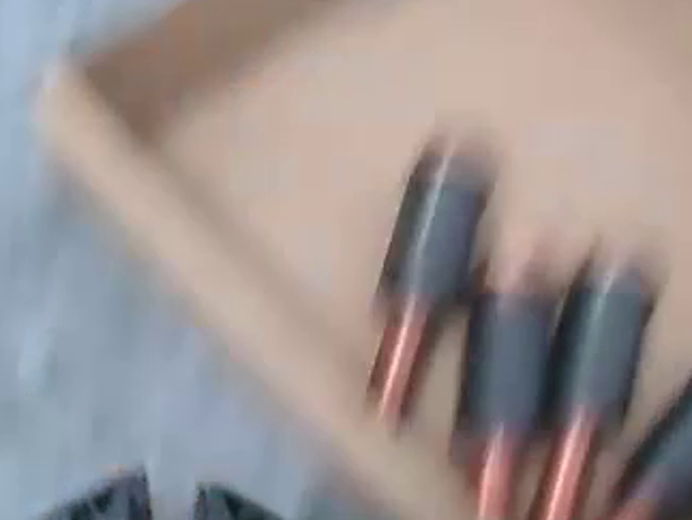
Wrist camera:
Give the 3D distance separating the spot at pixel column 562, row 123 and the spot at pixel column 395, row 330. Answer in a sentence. My estimate is 2.7 inches.
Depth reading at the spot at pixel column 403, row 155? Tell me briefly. 8.9 inches.
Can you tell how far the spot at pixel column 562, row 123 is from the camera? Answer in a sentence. It's 9.3 inches away.
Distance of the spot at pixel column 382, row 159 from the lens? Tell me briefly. About 8.8 inches from the camera.
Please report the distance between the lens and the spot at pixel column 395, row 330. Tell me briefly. 7.9 inches from the camera.
